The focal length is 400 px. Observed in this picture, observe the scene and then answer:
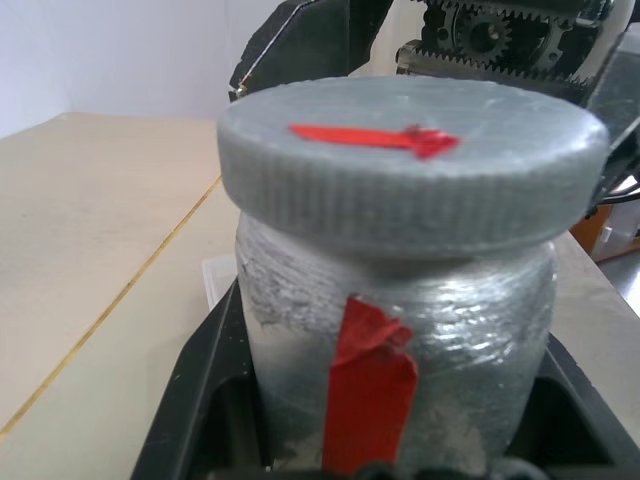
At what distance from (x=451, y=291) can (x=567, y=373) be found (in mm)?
27

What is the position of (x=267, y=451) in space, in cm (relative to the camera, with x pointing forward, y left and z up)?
(6.5, 0.9, -3.5)

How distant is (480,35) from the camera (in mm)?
109

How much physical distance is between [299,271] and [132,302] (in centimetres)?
25.1

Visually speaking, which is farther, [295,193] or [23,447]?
[23,447]

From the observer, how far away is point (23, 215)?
0.381 m

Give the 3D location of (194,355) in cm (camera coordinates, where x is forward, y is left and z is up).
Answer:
(6.4, 2.1, -1.9)

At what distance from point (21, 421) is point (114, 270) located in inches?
4.86

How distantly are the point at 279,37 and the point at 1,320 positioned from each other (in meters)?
0.283

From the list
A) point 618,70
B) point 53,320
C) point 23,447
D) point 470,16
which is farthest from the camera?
point 53,320

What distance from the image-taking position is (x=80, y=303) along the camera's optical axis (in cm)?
26.8

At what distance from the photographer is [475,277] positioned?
0.056m

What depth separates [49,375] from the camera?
21.9 cm

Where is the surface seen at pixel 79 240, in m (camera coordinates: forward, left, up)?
(0.338, 0.209, 0.001)

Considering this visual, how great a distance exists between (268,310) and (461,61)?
9.6 cm

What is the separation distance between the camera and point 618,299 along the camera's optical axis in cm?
27.4

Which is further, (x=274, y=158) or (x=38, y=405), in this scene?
(x=38, y=405)

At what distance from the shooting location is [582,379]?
62 mm

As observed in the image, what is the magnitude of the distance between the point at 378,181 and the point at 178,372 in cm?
4.3

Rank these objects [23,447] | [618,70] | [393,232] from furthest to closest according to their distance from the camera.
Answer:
[23,447]
[618,70]
[393,232]

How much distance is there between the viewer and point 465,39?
111mm

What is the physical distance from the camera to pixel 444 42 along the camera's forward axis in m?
0.113

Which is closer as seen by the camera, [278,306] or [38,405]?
[278,306]
